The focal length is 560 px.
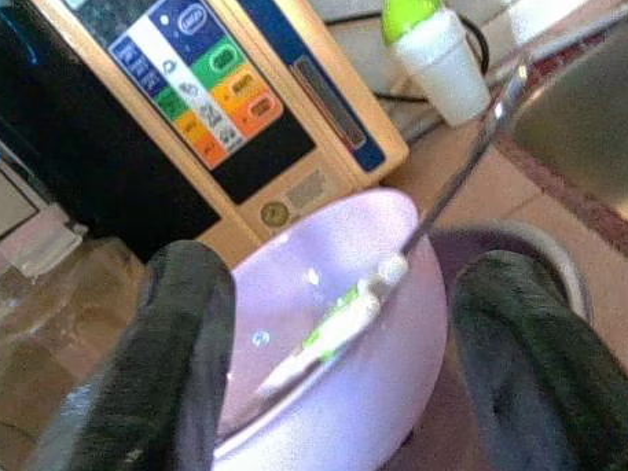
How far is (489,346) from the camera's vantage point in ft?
0.28

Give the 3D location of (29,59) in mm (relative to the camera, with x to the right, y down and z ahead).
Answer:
(-186, -115, 362)

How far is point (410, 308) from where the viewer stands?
153 millimetres

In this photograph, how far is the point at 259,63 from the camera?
36.0 centimetres

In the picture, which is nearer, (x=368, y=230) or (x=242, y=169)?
(x=368, y=230)

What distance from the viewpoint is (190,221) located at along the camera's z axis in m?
0.40

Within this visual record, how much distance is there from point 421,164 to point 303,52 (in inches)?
4.99

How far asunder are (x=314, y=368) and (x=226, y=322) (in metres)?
0.05

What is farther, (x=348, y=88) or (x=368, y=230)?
(x=348, y=88)

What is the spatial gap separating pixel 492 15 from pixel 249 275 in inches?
14.38

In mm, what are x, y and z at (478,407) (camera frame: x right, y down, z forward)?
(27, 28, 89)

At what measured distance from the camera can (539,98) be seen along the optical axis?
426mm

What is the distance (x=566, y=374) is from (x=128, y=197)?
1.212 ft

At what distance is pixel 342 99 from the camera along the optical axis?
0.37m

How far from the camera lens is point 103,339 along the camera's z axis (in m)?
0.30

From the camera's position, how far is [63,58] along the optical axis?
1.183 ft

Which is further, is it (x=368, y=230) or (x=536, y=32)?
(x=536, y=32)
